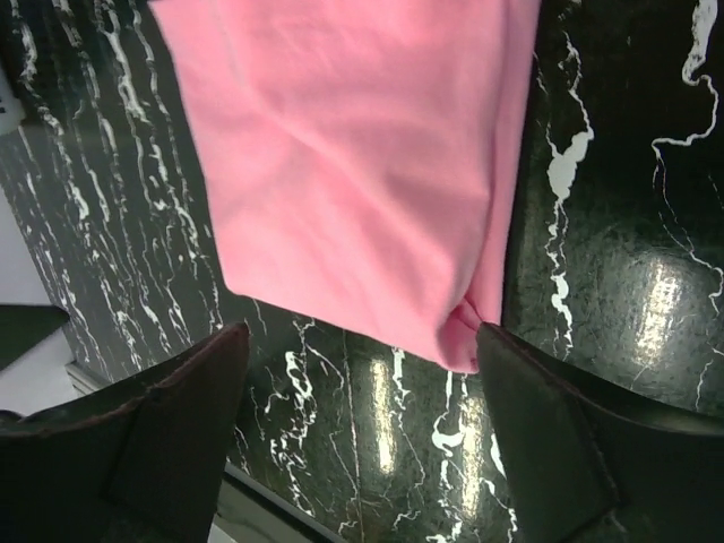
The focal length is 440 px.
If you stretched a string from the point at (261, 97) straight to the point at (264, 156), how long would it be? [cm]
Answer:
~5.3 cm.
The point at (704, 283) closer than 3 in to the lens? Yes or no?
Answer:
No.
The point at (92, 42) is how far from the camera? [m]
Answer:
~0.339 m.
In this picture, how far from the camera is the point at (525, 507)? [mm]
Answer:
~109 mm.
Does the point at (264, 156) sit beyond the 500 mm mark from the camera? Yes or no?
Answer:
No.
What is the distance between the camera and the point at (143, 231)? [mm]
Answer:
~409 mm.
